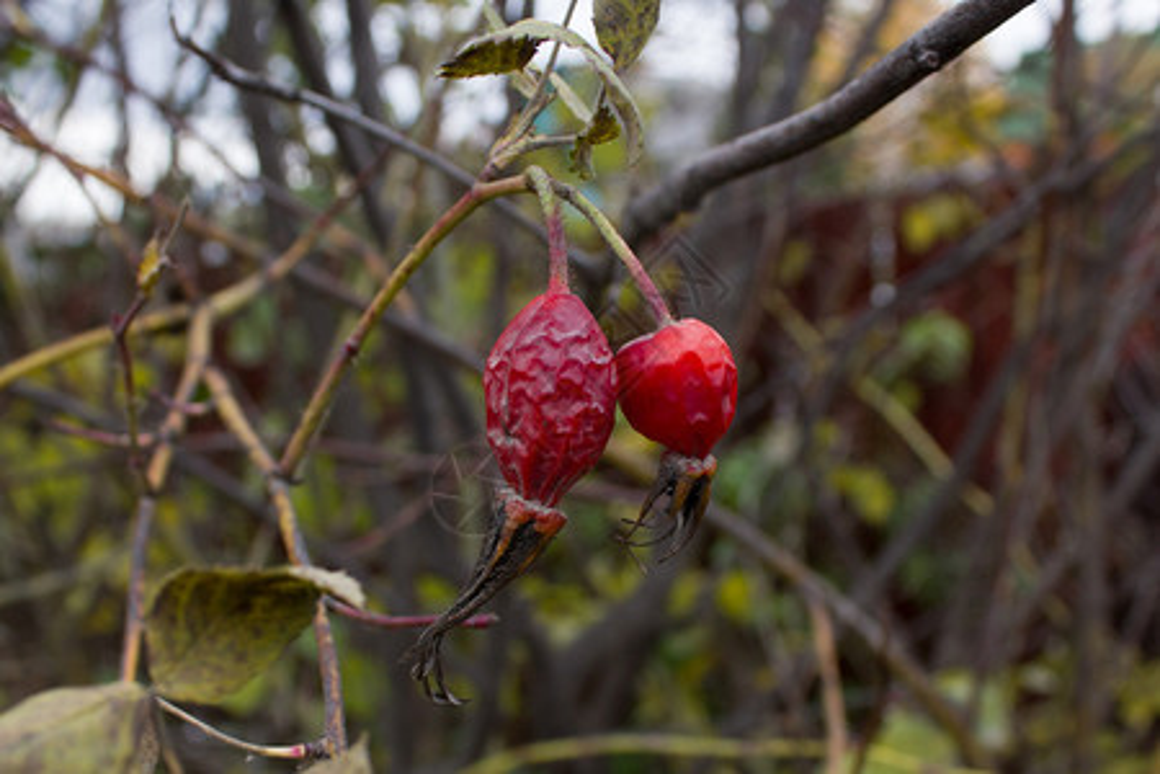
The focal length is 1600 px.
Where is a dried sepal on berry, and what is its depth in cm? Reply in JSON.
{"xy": [485, 581], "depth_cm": 16.1}
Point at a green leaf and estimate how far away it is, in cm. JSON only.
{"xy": [591, 58], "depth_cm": 14.8}
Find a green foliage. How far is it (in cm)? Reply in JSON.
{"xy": [230, 625], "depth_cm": 17.0}
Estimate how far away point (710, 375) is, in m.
0.165
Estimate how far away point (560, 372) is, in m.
0.160
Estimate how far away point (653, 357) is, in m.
0.167
